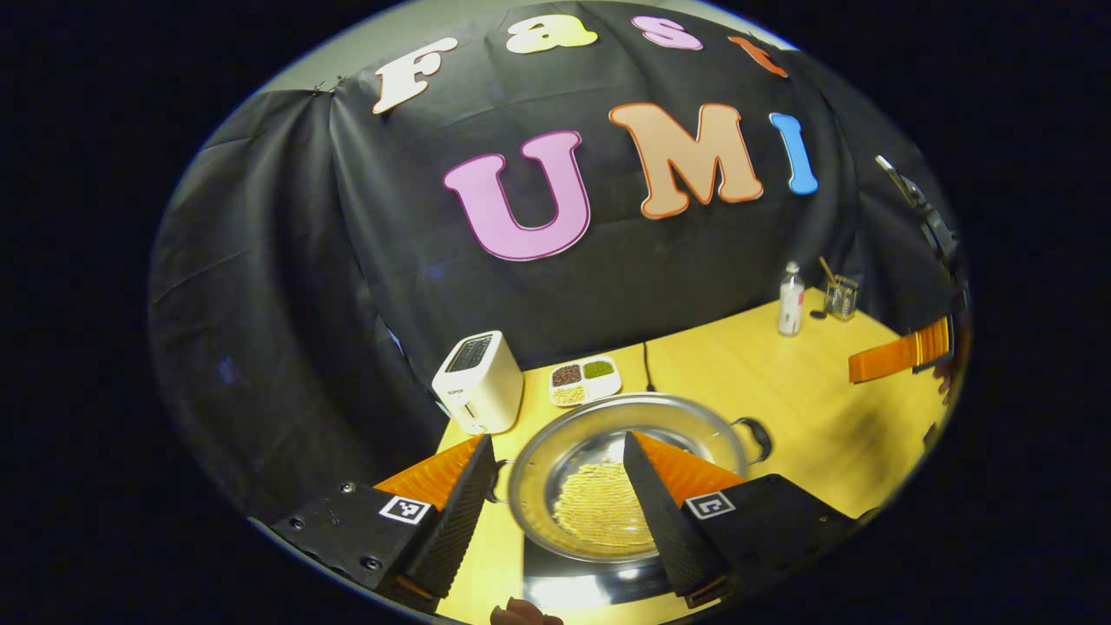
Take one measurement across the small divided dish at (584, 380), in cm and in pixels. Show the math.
Physical span ≈ 15.9 cm
Edge pixels: (550, 390), (617, 371)
Span in pixels = √((617 - 550)² + (390 - 371)²) = 70 px
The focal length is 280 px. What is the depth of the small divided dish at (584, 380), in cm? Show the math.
Distance from the camera = focal length · physical span / span in pixels = 280 · 15.9 / 70 = 63.6 cm
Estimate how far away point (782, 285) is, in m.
0.45
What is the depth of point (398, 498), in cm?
6.0
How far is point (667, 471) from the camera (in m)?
0.09
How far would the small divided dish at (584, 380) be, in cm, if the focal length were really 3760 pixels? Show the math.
Distance from the camera = focal length · physical span / span in pixels = 3760 · 15.9 / 70 = 854.1 cm
